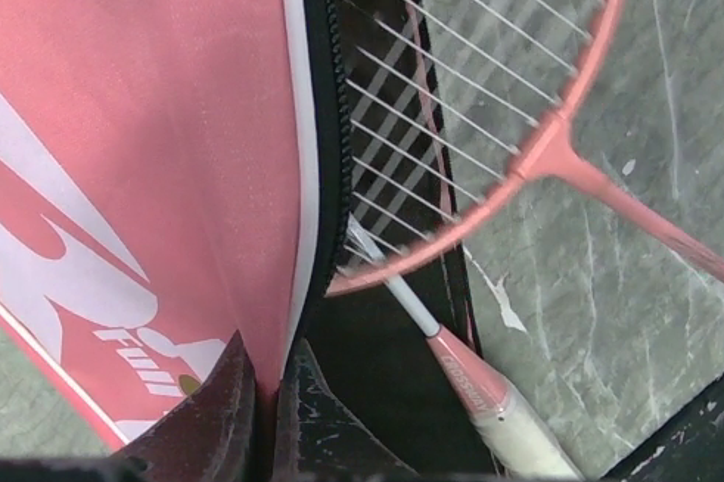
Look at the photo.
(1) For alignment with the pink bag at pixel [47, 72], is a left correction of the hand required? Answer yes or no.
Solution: Yes.
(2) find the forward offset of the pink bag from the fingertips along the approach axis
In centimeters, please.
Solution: 9.6 cm.
